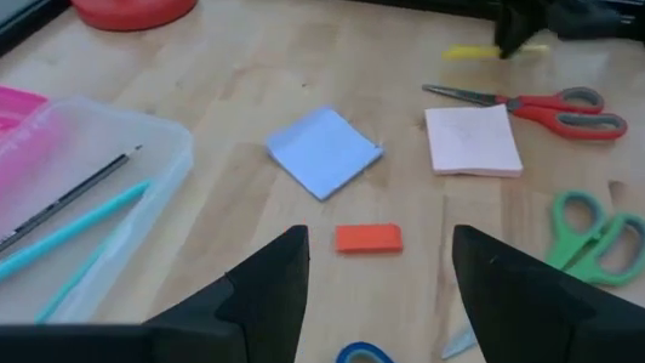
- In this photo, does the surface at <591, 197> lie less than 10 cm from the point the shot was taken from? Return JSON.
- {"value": false}
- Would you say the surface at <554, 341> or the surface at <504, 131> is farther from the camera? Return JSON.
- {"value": "surface at <504, 131>"}
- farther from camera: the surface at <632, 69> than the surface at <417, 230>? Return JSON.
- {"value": true}
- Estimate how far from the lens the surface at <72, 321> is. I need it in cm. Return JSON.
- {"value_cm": 24.7}
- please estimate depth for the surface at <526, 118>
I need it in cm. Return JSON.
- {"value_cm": 37.5}
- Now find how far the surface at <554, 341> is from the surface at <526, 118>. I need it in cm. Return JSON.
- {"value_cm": 36.5}
